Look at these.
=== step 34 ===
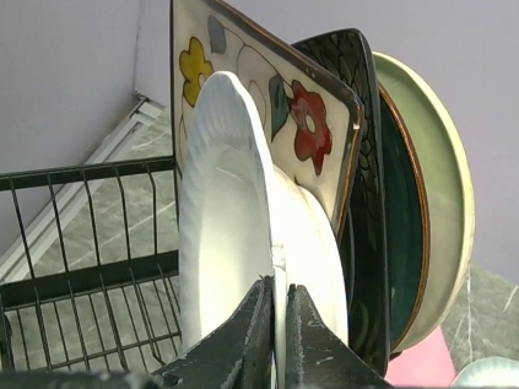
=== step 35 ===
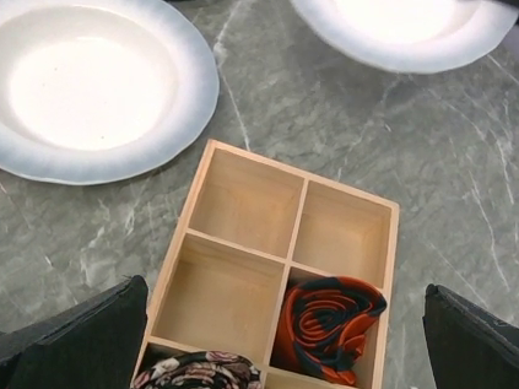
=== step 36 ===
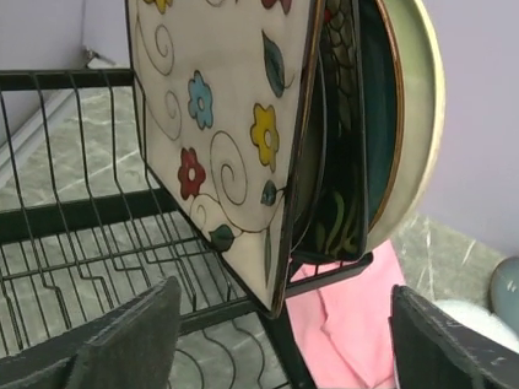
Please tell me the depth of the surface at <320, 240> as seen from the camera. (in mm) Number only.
279
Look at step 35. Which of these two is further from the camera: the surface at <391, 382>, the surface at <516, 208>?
surface at <516, 208>
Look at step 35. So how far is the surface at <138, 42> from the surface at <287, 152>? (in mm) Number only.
159
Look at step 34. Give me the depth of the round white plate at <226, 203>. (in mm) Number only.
246
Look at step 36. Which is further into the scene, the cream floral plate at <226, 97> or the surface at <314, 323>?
surface at <314, 323>
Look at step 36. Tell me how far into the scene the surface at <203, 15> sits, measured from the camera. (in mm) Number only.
276
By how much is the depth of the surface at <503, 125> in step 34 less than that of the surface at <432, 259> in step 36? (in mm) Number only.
140
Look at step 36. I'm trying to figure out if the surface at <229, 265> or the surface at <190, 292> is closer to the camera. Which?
surface at <229, 265>
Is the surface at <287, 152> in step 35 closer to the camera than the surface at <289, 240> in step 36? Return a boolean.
false
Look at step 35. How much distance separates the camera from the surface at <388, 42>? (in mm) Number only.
401
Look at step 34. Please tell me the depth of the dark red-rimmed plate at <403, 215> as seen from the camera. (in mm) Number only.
239
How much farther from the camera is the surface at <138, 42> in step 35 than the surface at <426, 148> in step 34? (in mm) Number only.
169
